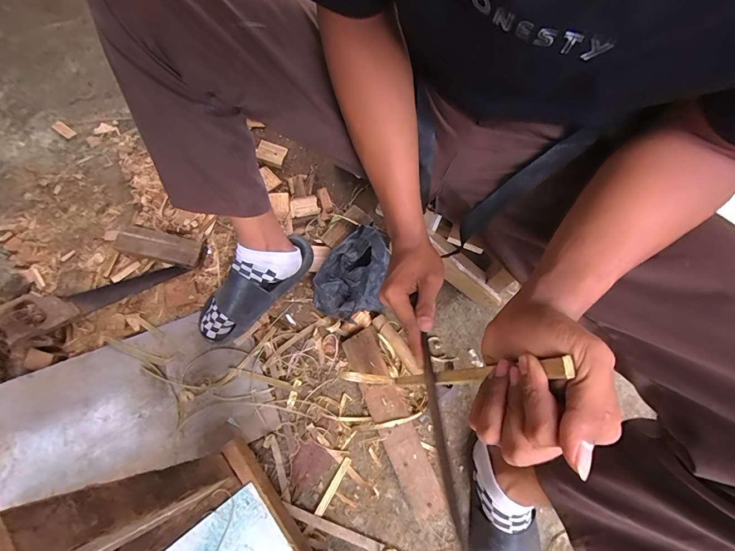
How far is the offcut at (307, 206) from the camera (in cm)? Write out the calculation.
Edge pixels: (290, 209), (320, 209)
True size ≈ 7.2 cm
Size in pixels = 320 − 290 = 30 px
Focal length ≈ 350 px
Depth = focal length × true size ÷ size in pixels = 350 × 7.2 ÷ 30 = 84.0 cm
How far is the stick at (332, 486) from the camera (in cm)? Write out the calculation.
Edge pixels: (349, 457), (317, 515)
True size ≈ 11.8 cm
Size in pixels = √((349 − 317)² + (515 − 457)²) = 66 px
Depth = focal length × true size ÷ size in pixels = 350 × 11.8 ÷ 66 = 62.6 cm
